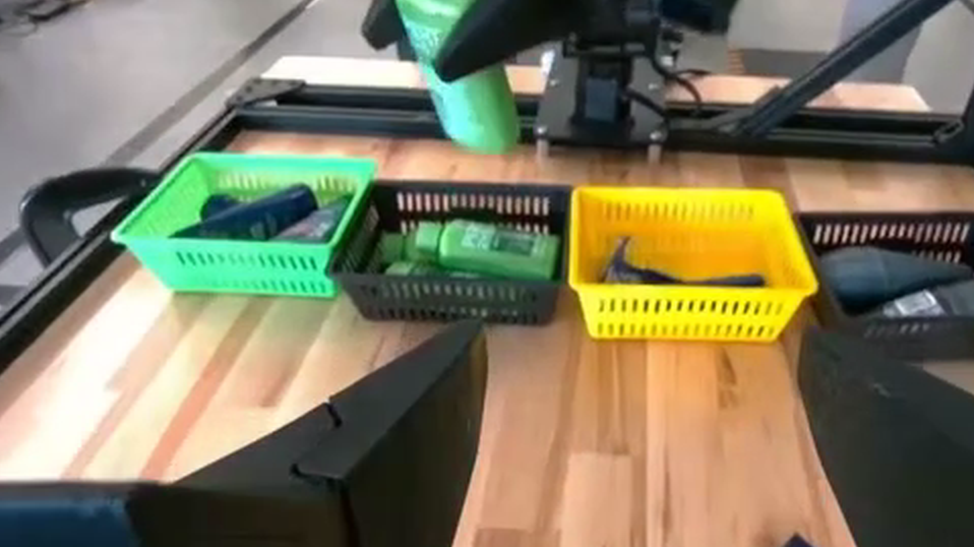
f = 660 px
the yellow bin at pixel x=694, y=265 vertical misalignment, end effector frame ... Down: 130 millimetres
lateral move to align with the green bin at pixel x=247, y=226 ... Left: 251 millimetres
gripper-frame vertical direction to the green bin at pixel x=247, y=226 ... Down
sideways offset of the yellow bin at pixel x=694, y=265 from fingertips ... Right: 72 millimetres
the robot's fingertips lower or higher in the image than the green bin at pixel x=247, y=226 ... Lower
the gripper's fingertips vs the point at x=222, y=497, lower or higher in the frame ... Higher
